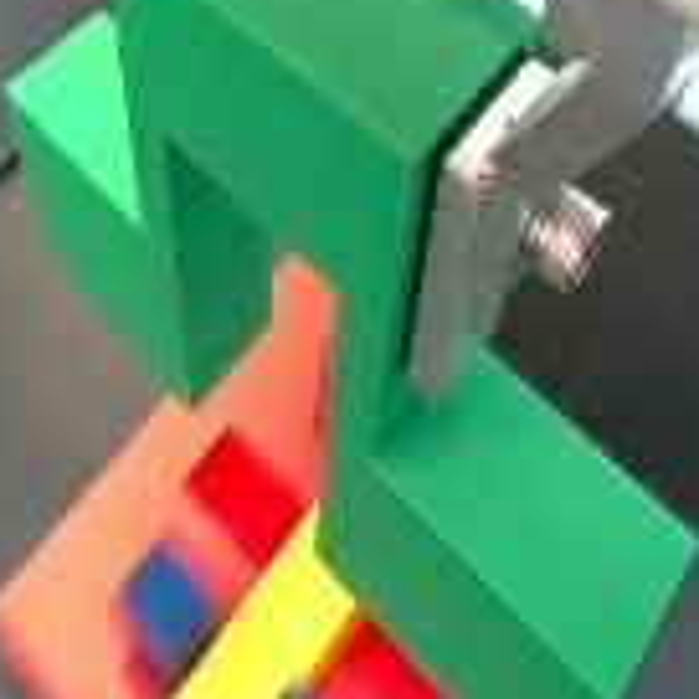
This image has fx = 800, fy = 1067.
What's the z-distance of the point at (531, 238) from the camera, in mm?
110

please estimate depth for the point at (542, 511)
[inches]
5.8

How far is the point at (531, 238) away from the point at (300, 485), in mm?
301

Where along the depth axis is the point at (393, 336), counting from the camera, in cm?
12.7

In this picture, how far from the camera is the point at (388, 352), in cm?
12.9

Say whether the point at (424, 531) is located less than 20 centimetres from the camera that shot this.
yes

